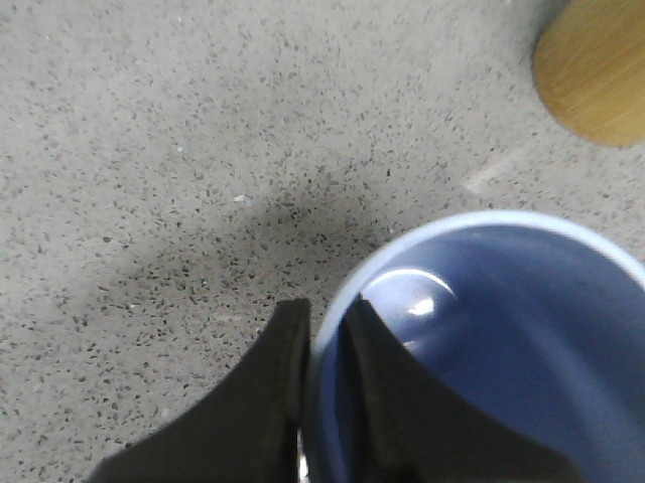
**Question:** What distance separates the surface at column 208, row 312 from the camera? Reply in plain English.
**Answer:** The surface at column 208, row 312 has a depth from the camera of 21.3 centimeters.

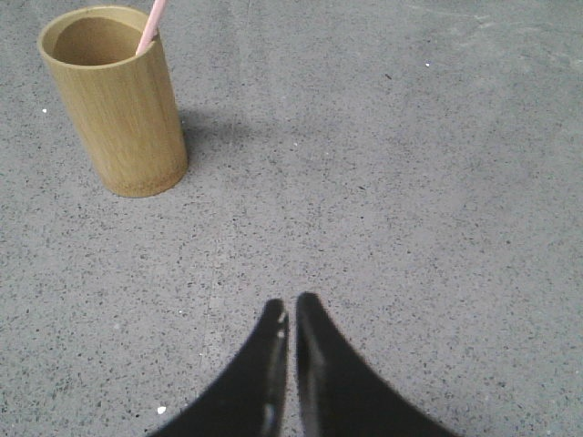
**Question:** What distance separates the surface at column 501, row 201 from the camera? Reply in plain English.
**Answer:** The surface at column 501, row 201 has a depth from the camera of 38.3 centimeters.

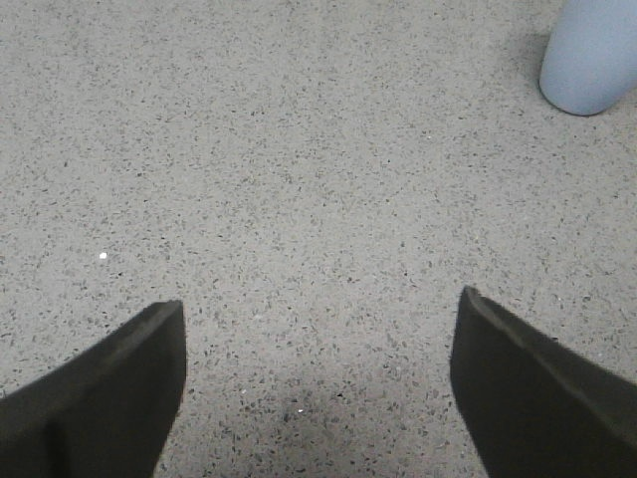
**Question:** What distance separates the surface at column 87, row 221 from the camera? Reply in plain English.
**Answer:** The surface at column 87, row 221 has a depth from the camera of 29.6 centimeters.

